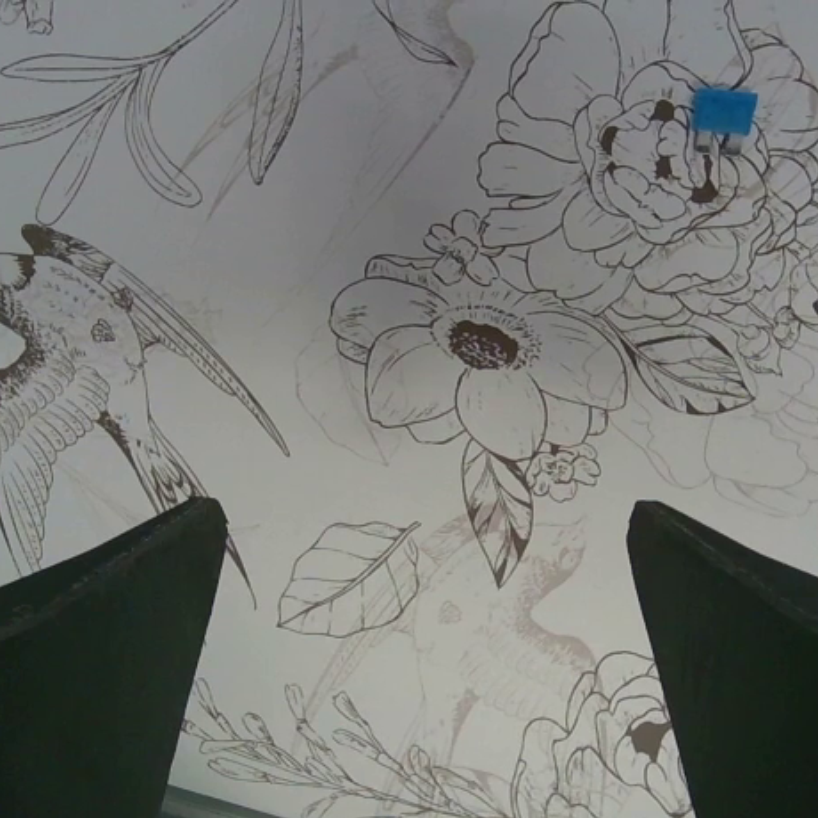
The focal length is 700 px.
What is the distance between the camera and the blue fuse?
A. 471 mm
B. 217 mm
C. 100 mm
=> B. 217 mm
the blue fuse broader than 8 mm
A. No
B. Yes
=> B. Yes
